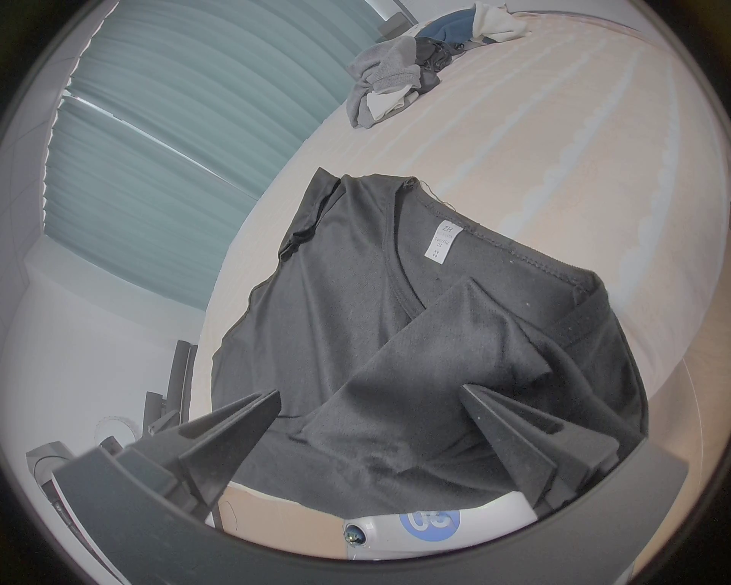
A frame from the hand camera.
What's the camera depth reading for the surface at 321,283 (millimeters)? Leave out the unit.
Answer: 218
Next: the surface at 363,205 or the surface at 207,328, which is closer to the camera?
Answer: surface at 363,205
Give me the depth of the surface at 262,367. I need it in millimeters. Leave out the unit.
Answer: 244
